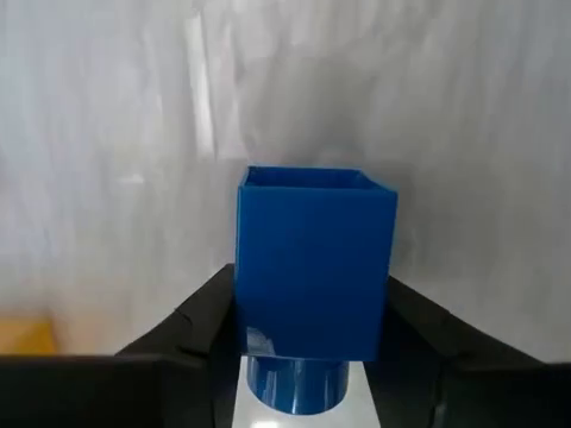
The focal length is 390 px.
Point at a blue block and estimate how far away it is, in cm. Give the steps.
Location: (313, 274)
Opposite edges: (236, 259), (388, 267)
Apparent size = sqrt((388 - 236)**2 + (267 - 259)**2) = 152 px
Real size ~ 2.9 cm
Depth = focal length * real size / apparent size = 390 * 2.9 / 152 = 7.4 cm
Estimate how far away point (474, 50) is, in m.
0.095
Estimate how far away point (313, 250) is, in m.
0.074
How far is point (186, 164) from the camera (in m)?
0.111
